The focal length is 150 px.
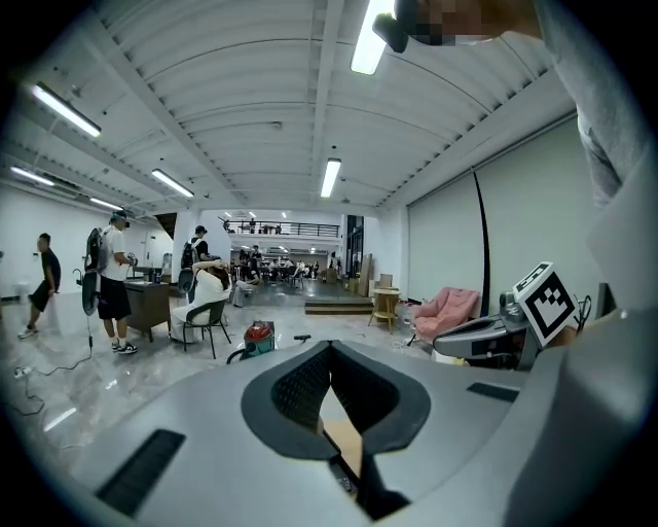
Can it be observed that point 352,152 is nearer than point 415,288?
Yes

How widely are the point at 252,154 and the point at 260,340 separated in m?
2.71

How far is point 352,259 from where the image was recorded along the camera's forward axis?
5441 millimetres

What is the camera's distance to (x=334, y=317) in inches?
129.17

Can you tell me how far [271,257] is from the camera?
5.30m

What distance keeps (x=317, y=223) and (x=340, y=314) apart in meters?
3.36

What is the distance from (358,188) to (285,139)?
1.94 meters

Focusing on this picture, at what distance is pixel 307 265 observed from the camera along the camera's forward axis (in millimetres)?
5579

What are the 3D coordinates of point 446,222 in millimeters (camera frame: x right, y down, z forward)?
(1982, -717, 2169)

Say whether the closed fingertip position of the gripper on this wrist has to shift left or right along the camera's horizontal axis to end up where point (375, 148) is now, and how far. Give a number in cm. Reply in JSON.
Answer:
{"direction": "right", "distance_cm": 71.9}

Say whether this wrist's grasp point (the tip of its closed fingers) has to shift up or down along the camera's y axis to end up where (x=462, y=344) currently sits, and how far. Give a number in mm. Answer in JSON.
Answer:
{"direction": "down", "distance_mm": 44}

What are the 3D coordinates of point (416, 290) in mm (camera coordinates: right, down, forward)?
(1816, 506, 2887)

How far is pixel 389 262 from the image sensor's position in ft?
12.08

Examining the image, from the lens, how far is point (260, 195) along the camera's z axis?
3.58 metres

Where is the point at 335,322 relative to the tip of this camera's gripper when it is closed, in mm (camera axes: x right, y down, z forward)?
(153, 1064, 2839)

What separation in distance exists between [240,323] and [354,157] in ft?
11.35

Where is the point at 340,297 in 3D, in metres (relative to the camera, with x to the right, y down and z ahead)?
(0.362, 0.874, 4.161)

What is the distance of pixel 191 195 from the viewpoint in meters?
2.54

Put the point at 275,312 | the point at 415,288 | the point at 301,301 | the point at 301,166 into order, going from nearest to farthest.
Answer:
the point at 301,166, the point at 415,288, the point at 275,312, the point at 301,301

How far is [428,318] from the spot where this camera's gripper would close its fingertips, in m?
2.26

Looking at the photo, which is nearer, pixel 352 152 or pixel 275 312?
pixel 352 152

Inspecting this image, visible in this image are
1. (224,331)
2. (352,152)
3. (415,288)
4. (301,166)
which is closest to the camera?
(224,331)

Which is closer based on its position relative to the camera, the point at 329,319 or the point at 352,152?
the point at 352,152

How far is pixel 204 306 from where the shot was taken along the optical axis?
1.39 m

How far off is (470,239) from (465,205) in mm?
524

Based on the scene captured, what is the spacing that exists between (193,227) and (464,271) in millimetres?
6127

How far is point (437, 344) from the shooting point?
177 mm
